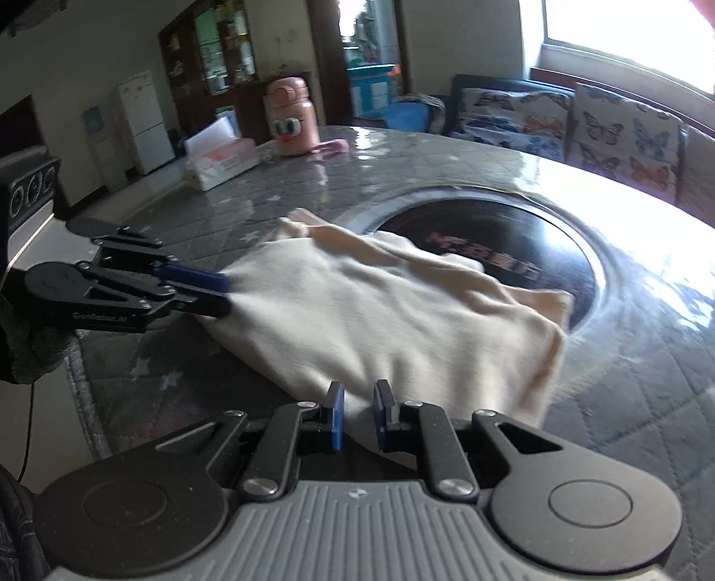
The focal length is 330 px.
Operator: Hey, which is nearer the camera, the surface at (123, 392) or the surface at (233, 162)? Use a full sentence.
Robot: Between the surface at (123, 392) and the surface at (233, 162), the one more in the foreground is the surface at (123, 392).
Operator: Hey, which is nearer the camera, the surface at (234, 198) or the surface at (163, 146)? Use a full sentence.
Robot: Between the surface at (234, 198) and the surface at (163, 146), the one more in the foreground is the surface at (234, 198).
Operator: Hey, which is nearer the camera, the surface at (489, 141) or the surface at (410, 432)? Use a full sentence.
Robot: Between the surface at (489, 141) and the surface at (410, 432), the one more in the foreground is the surface at (410, 432).
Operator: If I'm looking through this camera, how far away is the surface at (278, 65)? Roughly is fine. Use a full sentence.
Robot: The range from the camera to the surface at (278, 65) is 234 centimeters.
